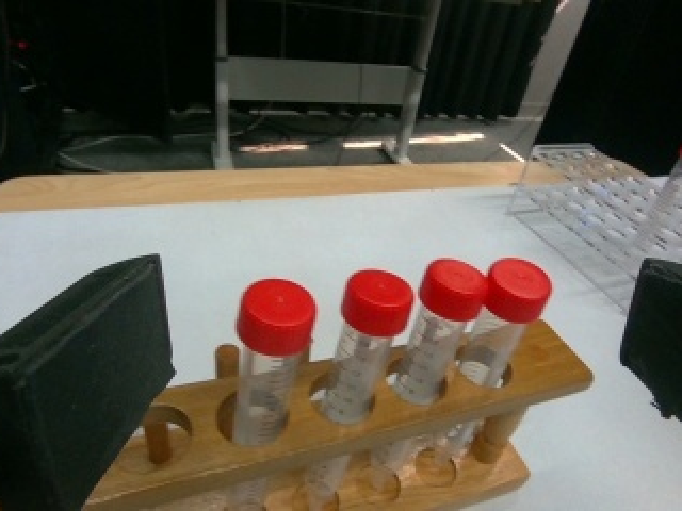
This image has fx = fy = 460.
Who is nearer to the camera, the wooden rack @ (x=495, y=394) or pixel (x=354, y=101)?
wooden rack @ (x=495, y=394)
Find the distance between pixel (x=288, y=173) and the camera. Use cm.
51.2
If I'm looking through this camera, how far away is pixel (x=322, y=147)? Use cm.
200.0
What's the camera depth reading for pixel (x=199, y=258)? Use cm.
34.1
